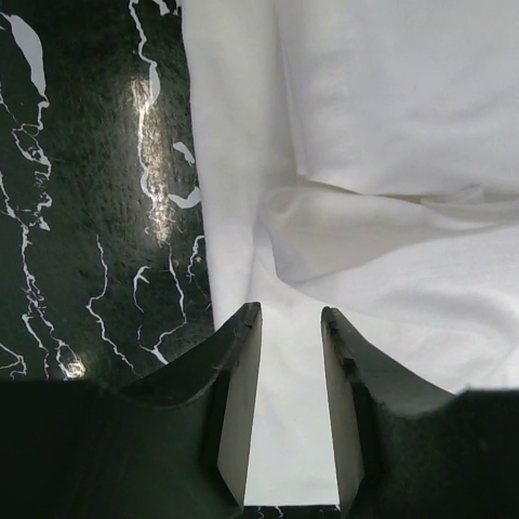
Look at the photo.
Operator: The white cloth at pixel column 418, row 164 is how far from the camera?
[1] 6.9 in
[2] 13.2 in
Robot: 1
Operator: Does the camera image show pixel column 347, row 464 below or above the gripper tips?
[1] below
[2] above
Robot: 1
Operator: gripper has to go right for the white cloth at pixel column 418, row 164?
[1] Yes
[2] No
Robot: 1
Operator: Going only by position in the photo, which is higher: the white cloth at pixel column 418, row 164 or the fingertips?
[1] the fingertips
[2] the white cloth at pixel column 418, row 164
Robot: 2
